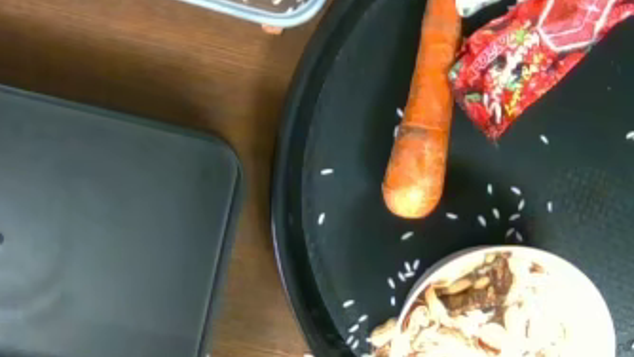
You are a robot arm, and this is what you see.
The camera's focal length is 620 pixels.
Q1. Under 80 centimetres from the camera, the small white bowl seen at (583, 308)? Write 1 for yes and 0 for no.
A1. 1

Q2. Judge whether the brownish food scraps seen at (469, 337) lies more than 16 centimetres away from the camera. Write 1 for yes and 0 for no.
A2. 1

Q3. Let me know the depth of the red-and-silver wrapper seen at (555, 25). Report lengths in centimeters. Round it. Don't use digits.
A3. Thirty-two centimetres

Q4. How far would I have to move to get from the brownish food scraps seen at (469, 337) to the spot at (386, 219) in a straight line? Report lengths in centimeters. Round it. Don't use digits.
A4. Eight centimetres

Q5. How far does the camera sit from the carrot stick seen at (418, 139)? Report lengths in centimeters. Round it. Don't use digits.
A5. Thirty-two centimetres

Q6. Tell me the distance from the viewpoint to the spot at (338, 67). Report lengths in centimeters. Round it. Don't use digits.
A6. Thirty-four centimetres

